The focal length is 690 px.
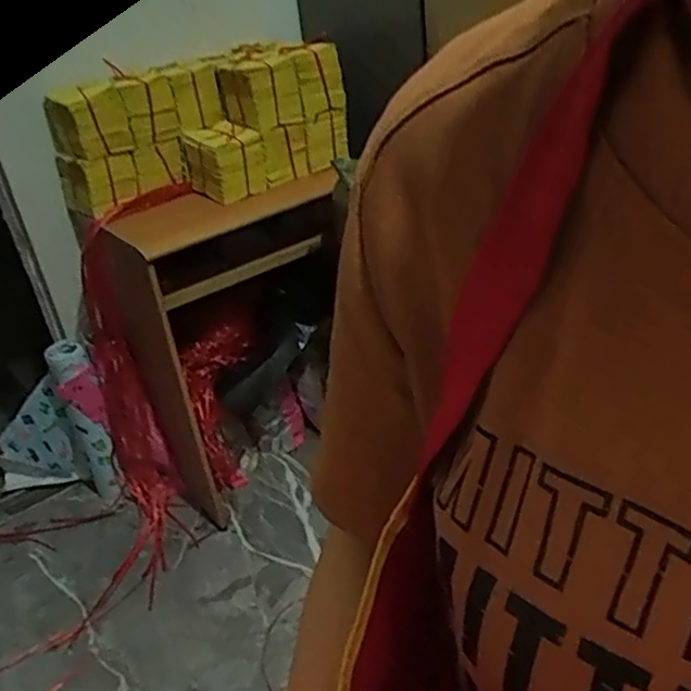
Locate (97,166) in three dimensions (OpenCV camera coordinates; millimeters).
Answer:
(-594, -427, 1653)

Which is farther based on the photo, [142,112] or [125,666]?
[142,112]

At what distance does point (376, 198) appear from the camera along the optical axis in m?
0.241

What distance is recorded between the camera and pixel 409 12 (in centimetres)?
164.4

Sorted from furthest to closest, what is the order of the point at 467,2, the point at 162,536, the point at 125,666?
1. the point at 162,536
2. the point at 467,2
3. the point at 125,666

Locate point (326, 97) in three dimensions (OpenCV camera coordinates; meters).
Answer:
(-0.048, -0.630, 1.755)

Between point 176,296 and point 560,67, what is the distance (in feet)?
4.655

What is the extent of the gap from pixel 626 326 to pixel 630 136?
1.79 inches

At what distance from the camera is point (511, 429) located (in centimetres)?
19.5

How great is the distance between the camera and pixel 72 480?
2.101 m

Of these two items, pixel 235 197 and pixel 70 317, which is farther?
pixel 70 317

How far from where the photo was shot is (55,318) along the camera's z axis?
6.407 ft

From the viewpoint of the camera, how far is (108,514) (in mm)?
2014

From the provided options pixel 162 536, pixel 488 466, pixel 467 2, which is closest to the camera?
pixel 488 466

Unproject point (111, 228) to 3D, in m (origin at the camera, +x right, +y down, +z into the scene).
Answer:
(-0.568, -0.283, 1.676)

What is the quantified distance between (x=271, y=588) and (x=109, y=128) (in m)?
1.185

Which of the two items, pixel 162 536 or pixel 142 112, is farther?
pixel 162 536

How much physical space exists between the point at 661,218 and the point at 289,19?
2406mm

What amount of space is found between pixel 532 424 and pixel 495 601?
0.170 feet

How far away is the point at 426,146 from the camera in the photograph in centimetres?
21.9

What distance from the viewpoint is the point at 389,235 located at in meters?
0.235

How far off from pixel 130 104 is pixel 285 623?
51.67 inches

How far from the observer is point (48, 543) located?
1.892m
